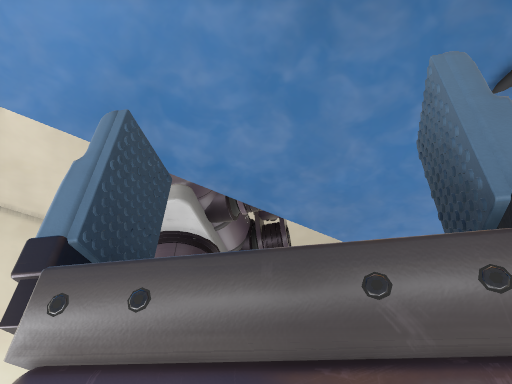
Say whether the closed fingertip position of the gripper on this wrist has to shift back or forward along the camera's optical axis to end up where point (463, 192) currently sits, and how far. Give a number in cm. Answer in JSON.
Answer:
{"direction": "back", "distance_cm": 3.9}

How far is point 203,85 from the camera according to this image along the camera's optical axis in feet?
1.036

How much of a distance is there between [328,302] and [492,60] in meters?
0.309

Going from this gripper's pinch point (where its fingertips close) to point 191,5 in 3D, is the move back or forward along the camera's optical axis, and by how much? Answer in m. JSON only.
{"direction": "forward", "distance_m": 0.134}

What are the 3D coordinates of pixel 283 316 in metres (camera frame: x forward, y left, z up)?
(0.061, -0.005, -0.021)

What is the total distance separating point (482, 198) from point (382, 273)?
0.035 meters

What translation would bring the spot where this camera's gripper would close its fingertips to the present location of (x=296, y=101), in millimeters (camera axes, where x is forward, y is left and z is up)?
(196, -28, 58)

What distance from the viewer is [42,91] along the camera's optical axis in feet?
1.073

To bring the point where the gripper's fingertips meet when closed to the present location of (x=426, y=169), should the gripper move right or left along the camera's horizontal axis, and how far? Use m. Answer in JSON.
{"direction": "right", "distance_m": 0.050}

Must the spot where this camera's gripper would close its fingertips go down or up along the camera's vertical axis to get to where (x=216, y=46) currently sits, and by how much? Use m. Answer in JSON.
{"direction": "up", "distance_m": 0.091}

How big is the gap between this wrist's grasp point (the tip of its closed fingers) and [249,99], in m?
0.205

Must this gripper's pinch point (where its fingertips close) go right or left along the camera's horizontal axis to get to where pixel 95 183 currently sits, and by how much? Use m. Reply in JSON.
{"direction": "left", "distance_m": 0.053}

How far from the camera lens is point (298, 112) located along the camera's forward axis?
0.335m

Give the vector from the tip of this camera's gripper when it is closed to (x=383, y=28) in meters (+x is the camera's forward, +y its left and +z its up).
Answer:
(0.142, -0.086, 0.098)

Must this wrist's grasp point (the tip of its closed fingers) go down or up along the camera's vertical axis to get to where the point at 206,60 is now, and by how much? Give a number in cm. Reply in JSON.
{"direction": "up", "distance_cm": 8.4}

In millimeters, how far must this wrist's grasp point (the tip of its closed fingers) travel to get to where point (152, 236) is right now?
58

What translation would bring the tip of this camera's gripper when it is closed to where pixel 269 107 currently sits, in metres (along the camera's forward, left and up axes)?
(0.202, -0.005, 0.054)

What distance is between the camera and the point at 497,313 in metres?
0.054

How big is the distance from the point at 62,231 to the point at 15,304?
1.9 cm

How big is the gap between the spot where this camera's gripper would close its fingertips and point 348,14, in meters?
0.180
